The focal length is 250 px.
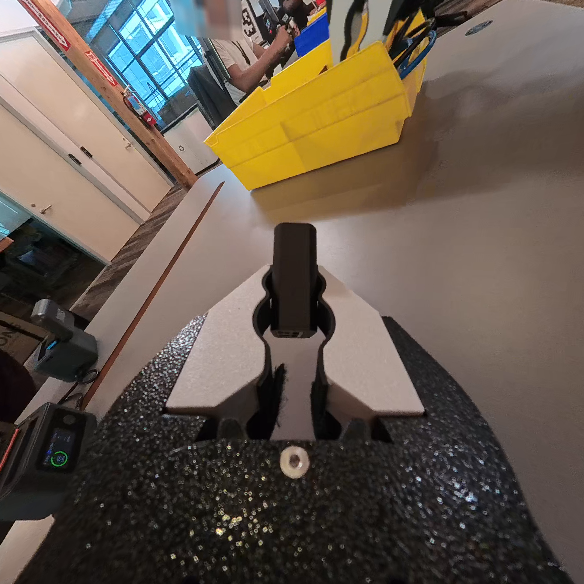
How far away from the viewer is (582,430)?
0.10 m

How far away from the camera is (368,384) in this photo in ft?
0.23

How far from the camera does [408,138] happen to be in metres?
0.30

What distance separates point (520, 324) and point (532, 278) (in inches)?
1.22

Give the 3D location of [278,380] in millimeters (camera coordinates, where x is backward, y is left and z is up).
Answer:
(-180, 10, -65)

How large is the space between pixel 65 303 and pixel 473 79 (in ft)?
13.81

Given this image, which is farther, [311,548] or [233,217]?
[233,217]

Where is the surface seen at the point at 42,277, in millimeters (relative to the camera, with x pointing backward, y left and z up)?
(-2972, 3023, 175)

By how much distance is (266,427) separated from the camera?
0.534 feet

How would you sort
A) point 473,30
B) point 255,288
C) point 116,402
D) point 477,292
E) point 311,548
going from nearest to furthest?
1. point 311,548
2. point 116,402
3. point 255,288
4. point 477,292
5. point 473,30

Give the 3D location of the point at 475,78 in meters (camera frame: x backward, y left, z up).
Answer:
(-0.303, -0.227, 0.263)

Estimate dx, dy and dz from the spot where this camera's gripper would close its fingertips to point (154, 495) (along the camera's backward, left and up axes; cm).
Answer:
(10.7, 2.5, -5.3)

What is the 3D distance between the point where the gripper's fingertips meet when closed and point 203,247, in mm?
294

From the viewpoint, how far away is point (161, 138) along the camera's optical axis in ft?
10.23

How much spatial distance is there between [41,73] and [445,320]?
5.52 m

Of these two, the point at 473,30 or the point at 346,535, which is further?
the point at 473,30

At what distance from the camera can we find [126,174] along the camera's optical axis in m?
4.06

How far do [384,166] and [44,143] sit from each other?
187.47 inches

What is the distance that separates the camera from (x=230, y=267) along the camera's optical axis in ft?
1.04

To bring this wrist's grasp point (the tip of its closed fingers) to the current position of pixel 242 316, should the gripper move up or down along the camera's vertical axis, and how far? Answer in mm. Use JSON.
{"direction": "down", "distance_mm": 25}

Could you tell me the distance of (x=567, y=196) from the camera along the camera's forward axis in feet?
0.52

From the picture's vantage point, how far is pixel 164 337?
0.29 metres

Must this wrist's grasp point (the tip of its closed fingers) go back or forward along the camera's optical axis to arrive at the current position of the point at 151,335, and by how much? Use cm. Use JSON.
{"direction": "forward", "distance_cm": 16.0}

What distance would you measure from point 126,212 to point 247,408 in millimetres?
4904

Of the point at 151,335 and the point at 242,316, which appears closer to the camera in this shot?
the point at 242,316

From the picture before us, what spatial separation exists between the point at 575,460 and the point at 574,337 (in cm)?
5.4

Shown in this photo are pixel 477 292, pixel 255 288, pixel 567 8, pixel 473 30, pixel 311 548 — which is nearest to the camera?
pixel 311 548
